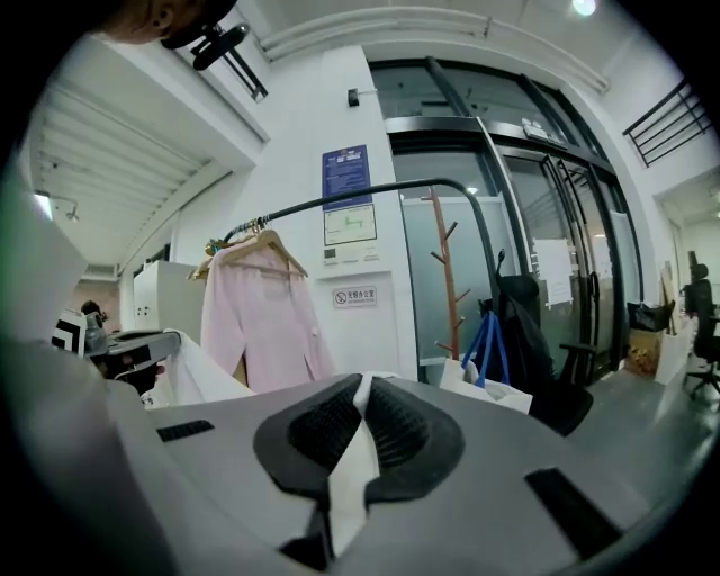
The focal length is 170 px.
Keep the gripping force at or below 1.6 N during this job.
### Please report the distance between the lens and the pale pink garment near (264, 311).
50.0 cm

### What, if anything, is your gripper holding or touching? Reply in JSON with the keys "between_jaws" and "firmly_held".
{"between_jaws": "a white strip of something", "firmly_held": "unclear"}

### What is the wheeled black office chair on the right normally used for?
It is normally used for sitting on while working.

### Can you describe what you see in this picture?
A fisheye view of a white-walled indoor space shows a pale pink garment on a hanger on a dark clothes rail, with a wooden coat stand, bags and dark-framed glass doors behind it.

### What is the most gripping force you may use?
You may use at most 1.6 N of gripping force.

